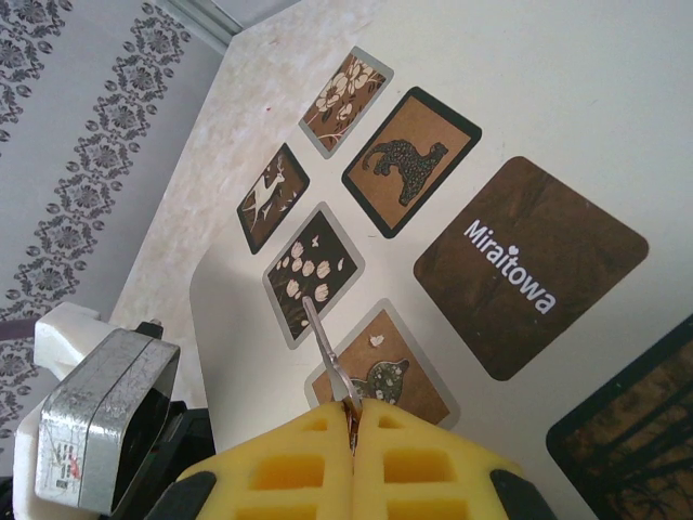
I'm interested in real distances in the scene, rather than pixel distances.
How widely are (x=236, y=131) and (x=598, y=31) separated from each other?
408 millimetres

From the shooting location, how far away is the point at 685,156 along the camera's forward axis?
72 millimetres

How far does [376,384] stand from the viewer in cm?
10.6

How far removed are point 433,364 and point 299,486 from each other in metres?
0.039

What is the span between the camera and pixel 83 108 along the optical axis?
549 mm

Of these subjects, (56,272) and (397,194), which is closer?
(397,194)

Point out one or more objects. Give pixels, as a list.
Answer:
- small silvery key (323, 342)

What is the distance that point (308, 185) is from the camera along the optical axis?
0.535 feet

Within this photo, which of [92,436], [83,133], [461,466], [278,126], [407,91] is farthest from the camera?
[83,133]

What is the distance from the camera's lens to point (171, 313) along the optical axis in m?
0.415

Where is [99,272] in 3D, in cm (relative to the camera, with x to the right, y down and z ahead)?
(-34.6, 1.1, 59.1)

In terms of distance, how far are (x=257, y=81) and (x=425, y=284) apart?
426 mm

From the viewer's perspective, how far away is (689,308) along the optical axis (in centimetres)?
6.5

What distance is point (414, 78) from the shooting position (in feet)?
0.456

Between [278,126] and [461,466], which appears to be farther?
[278,126]

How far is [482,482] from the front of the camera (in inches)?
2.39

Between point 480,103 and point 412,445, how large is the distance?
0.295 feet

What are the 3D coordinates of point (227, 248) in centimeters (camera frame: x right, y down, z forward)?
(-5.4, -0.7, 19.4)
